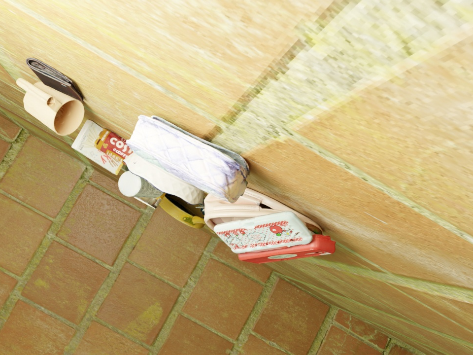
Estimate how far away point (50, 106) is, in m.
0.914
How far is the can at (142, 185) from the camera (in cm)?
107.0
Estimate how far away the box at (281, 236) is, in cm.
88.0
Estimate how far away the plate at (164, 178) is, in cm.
103.3
